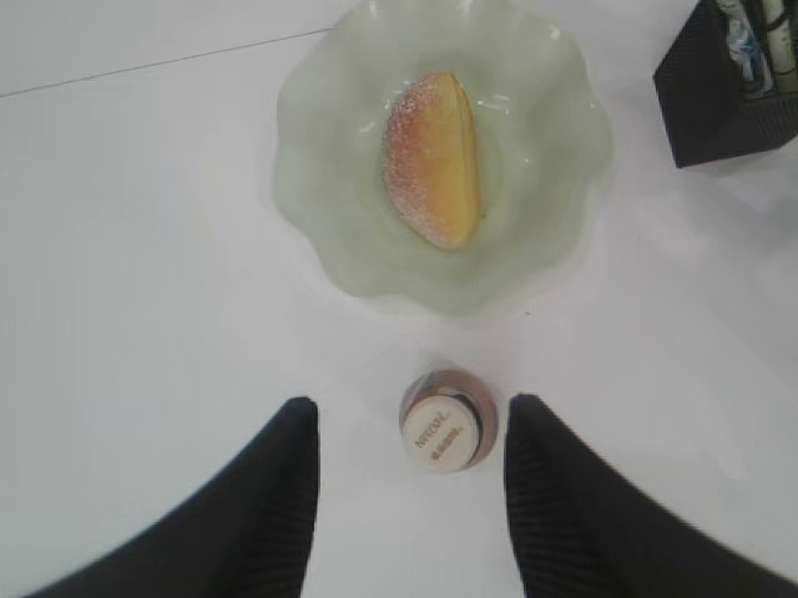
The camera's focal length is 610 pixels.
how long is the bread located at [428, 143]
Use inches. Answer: It's about 4.4 in long.
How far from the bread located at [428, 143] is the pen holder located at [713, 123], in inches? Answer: I'd say 6.6 in.
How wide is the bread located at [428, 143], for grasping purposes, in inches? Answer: 2.4 in
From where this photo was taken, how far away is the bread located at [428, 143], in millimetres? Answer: Somewhere near 386 mm.
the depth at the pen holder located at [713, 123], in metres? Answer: Close to 0.363 m.
